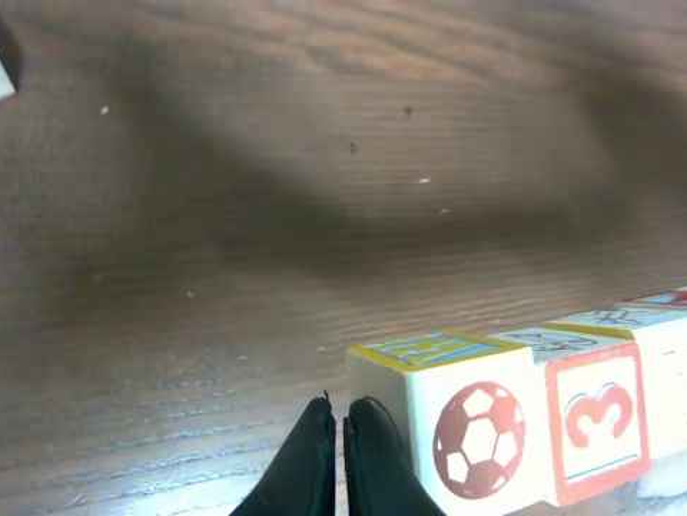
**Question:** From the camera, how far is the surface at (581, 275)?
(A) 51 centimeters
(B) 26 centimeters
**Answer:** (B)

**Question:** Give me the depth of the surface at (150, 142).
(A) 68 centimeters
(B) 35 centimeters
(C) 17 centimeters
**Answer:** (C)

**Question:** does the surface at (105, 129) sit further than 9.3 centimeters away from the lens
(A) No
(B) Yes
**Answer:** (B)

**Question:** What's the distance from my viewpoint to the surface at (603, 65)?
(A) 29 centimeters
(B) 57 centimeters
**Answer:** (A)

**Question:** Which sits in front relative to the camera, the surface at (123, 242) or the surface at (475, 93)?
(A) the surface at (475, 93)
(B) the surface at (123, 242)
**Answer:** (B)

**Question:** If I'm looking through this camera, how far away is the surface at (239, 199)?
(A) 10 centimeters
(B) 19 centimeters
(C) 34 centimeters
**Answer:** (B)

